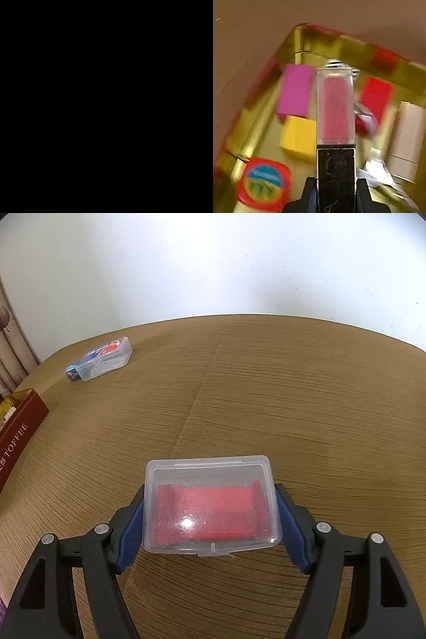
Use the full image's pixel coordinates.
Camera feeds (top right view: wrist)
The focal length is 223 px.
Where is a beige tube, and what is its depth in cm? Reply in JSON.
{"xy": [408, 140], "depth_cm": 20.8}
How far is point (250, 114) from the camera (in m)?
0.196
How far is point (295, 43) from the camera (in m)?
0.224
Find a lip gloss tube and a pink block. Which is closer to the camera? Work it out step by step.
Lip gloss tube: pixel (335, 106), depth ≈ 11.4 cm
Pink block: pixel (295, 90), depth ≈ 21.1 cm
Comparison: 11.4 < 21.1
Closer: lip gloss tube
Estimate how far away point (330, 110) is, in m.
0.114
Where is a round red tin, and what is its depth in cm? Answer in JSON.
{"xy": [263, 184], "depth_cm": 17.5}
